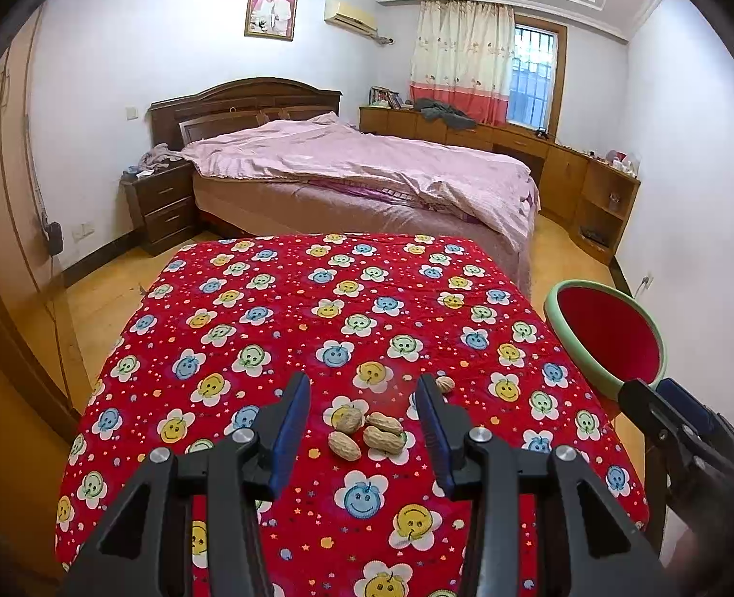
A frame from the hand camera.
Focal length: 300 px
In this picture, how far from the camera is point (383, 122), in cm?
Roughly 316.7cm.
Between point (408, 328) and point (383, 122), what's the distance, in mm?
I'd say 3586mm.
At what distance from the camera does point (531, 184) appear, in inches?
It's 69.2in away.
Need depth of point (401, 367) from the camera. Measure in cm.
The depth is 28.5cm.
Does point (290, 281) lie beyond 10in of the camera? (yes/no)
yes
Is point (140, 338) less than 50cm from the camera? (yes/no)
yes
